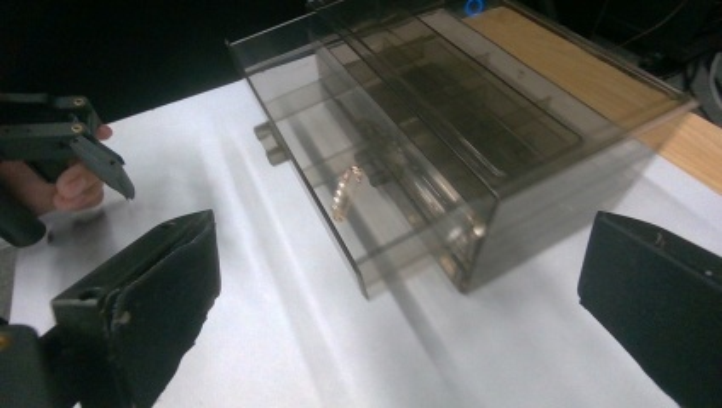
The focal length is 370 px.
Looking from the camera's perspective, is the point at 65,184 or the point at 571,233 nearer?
the point at 65,184

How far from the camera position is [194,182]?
32.5cm

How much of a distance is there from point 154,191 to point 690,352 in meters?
0.352

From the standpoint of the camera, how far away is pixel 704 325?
0.204 feet

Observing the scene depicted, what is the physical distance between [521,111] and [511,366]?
18.0 cm

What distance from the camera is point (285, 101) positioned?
25.0 centimetres

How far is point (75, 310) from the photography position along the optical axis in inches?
2.09

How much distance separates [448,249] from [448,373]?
3.18 inches

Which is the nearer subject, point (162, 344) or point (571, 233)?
point (162, 344)

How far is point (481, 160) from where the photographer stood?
181 millimetres

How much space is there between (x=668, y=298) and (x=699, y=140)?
35.7 centimetres

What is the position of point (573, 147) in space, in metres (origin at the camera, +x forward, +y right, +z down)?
(0.178, 0.103, -0.027)

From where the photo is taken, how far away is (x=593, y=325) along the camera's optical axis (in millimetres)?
227

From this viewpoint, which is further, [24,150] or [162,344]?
[24,150]

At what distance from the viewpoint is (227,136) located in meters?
0.357

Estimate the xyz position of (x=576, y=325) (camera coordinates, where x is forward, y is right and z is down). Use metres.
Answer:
(0.228, 0.134, 0.076)

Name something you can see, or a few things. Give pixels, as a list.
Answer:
- box (477, 128)

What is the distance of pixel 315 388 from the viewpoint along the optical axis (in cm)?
21.8
